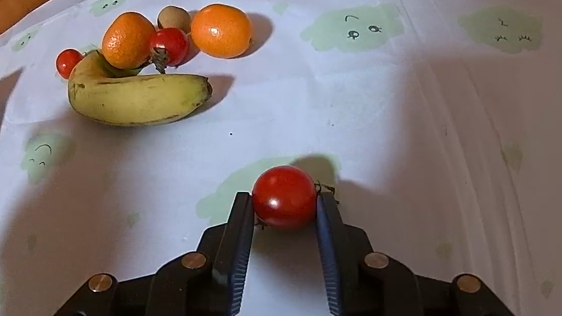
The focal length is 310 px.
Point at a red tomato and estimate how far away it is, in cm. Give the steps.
Pixel: (283, 193)
Edge pixels: (252, 195), (316, 199)
Size in the image = sqrt((316 - 252)^2 + (199 - 195)^2) = 64 px
True size ≈ 2.4 cm
Distance = focal length * true size / size in the image = 310 * 2.4 / 64 = 11.6 cm
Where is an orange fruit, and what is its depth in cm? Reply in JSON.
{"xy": [221, 29], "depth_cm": 17.7}
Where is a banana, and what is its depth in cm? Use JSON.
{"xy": [145, 98], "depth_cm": 15.5}
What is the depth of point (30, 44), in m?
0.29
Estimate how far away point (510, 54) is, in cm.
15.4
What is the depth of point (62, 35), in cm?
27.8
